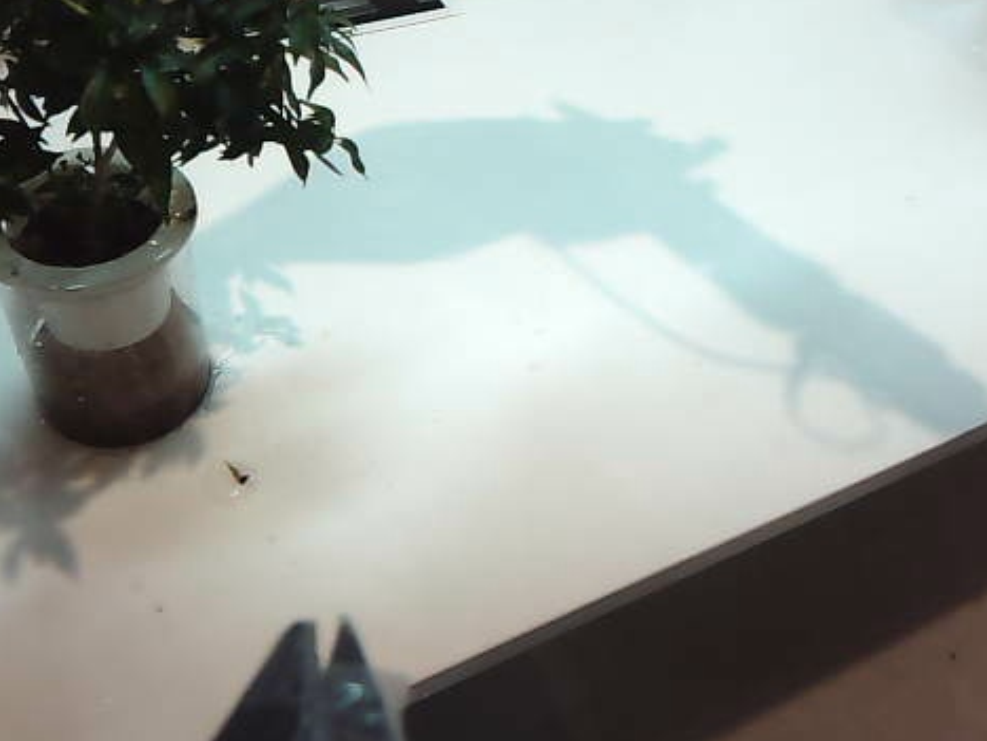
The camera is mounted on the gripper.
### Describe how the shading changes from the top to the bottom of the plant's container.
Pale at the top, dark brownish below

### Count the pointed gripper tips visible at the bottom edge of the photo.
Two

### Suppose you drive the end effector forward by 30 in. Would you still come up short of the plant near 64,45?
no

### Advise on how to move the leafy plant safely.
Hold it by the body of its pot and keep it upright so the leaves aren't crushed and nothing spills.

